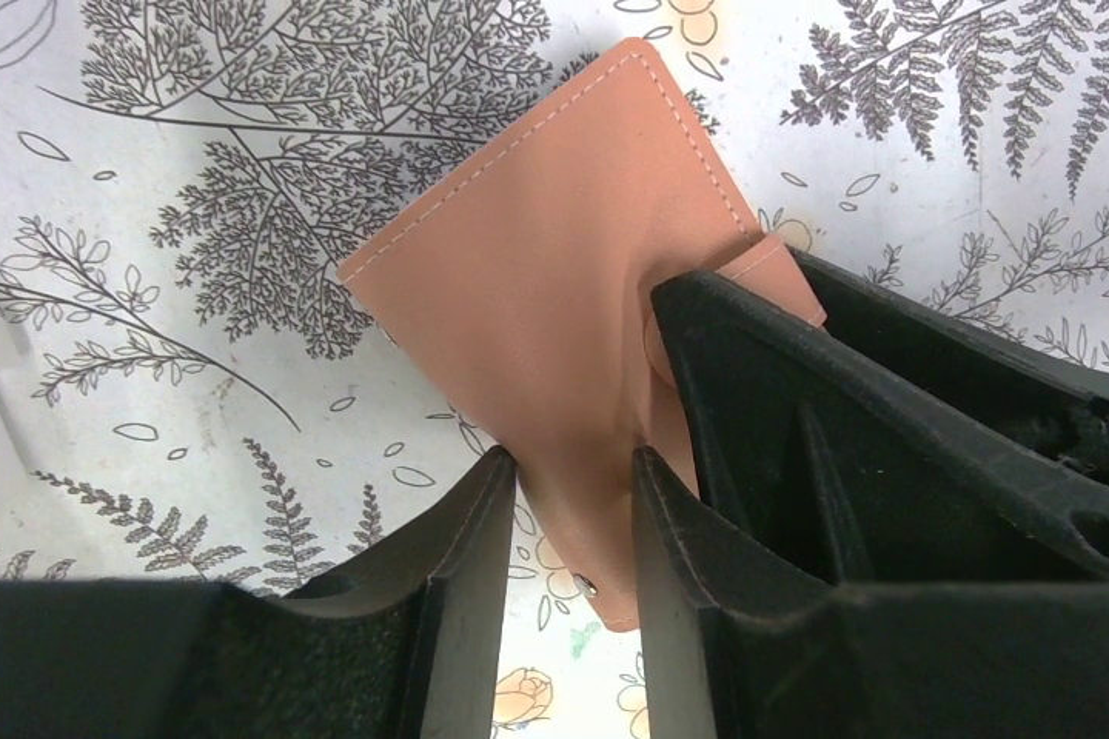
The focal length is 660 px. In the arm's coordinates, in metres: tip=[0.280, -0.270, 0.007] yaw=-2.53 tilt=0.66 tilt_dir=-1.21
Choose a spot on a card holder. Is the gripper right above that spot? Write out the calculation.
Card holder: pixel (593, 207)
Spot straight below the gripper: (576, 459)
Error right in the picture ≈ 0.001 m
Error up in the picture ≈ 0.055 m
Picture right, in the arm's axes = (cos(yaw), sin(yaw)) = (cos(-2.53), sin(-2.53)) = (-0.819, -0.574)
Picture up, in the arm's axes = (-sin(yaw), cos(yaw)) = (0.574, -0.819)
Move = error right × picture right + error up × picture up = 0.001 × (-0.819, -0.574) + 0.055 × (0.574, -0.819) = (0.031, -0.046) m
New position = tip + move = (0.280, -0.270) + (0.031, -0.046) = (0.311, -0.316) m
Distance to move = √(0.031² + (-0.046)²) = 0.055 m
Lined up (within 0.02 m)? 0.055 ≥ 0.02, so no
